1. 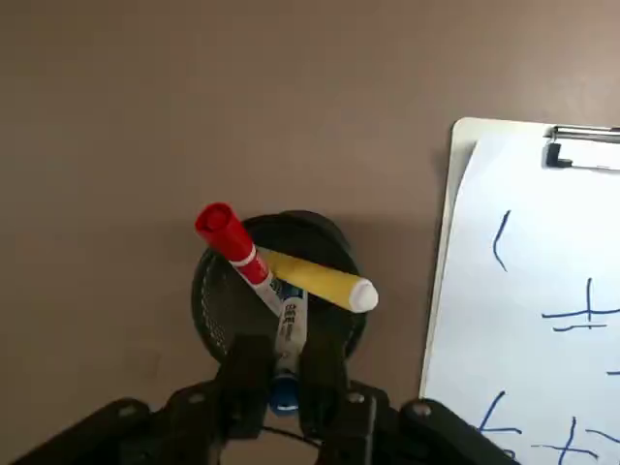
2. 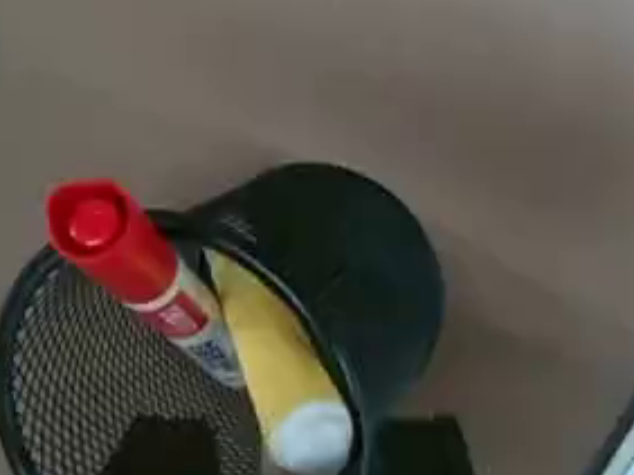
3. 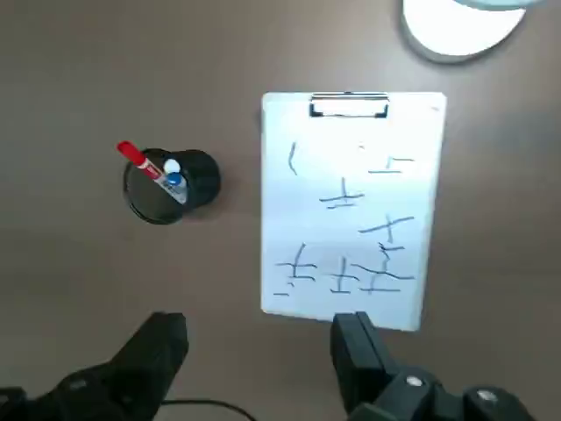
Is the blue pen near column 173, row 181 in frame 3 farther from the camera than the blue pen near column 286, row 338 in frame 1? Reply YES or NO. YES
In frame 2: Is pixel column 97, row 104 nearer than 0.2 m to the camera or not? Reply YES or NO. NO
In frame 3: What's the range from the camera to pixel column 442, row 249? 0.433 m
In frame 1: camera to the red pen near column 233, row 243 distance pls 0.166 m
